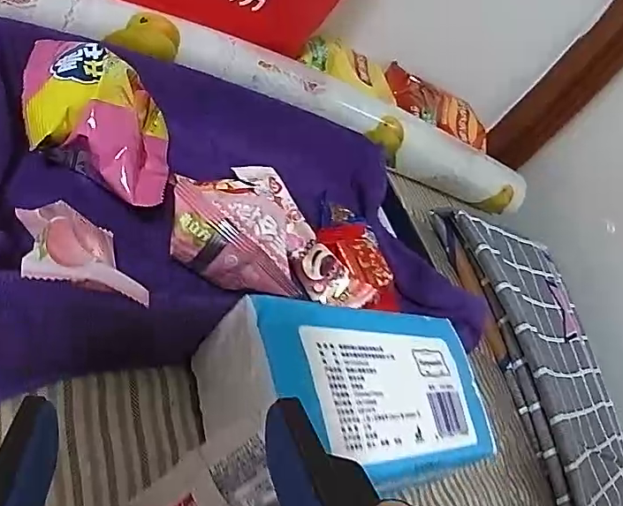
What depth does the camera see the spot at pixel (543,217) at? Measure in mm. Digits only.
795
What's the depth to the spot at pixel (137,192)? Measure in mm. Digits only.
260
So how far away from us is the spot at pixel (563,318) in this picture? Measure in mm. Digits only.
591
